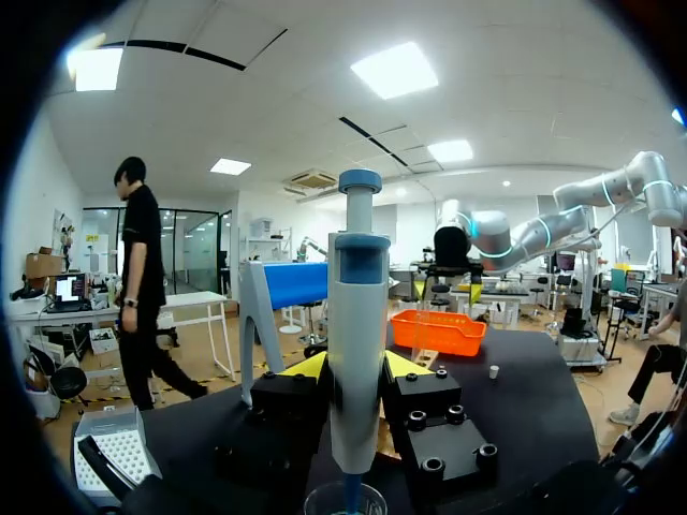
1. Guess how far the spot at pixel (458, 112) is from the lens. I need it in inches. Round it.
around 73 in
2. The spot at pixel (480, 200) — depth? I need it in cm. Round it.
around 459 cm
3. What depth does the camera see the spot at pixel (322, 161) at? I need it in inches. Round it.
around 134 in
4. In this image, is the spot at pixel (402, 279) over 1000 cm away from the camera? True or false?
false
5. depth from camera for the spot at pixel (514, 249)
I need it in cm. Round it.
around 51 cm
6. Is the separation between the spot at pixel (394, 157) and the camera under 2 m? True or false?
false
